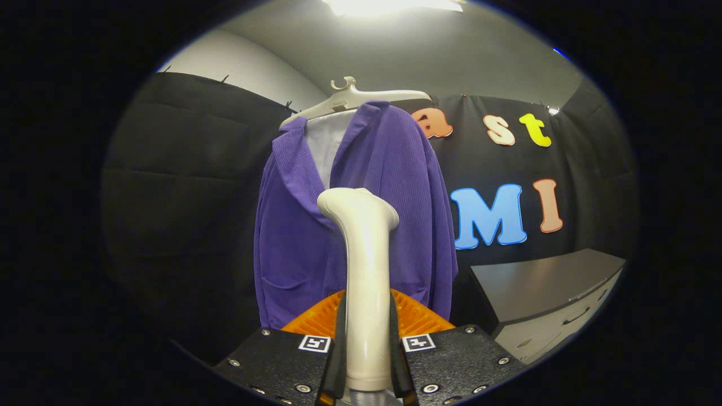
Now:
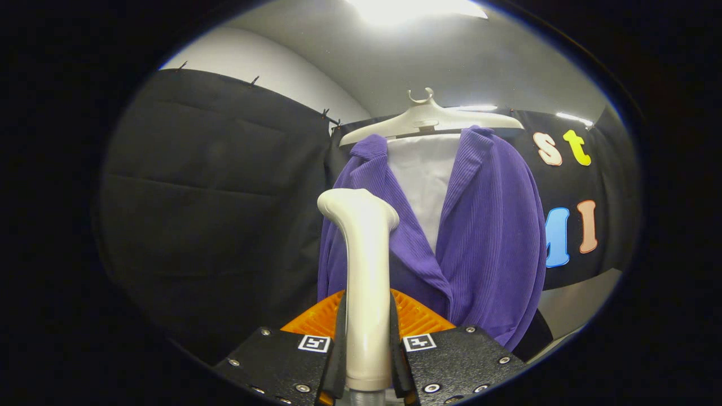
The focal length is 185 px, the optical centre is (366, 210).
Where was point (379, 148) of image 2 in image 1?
[299, 125]
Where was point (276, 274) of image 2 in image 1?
[239, 252]
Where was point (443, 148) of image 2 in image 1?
[344, 120]
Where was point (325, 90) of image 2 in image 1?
[291, 84]
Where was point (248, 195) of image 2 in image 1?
[214, 180]
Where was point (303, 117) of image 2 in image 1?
[266, 109]
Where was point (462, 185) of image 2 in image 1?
[347, 143]
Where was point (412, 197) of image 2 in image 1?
[317, 160]
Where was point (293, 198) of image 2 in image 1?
[253, 182]
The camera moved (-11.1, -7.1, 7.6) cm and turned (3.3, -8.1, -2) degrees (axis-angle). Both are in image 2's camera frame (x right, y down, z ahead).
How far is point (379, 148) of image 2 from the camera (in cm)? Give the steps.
Match in image 1: (299, 125)
Lens distortion: too large to triangulate
Depth ≈ 29.0 cm
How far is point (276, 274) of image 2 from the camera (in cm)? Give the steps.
Match in image 1: (239, 252)
Lens distortion: too large to triangulate
Depth ≈ 67.3 cm
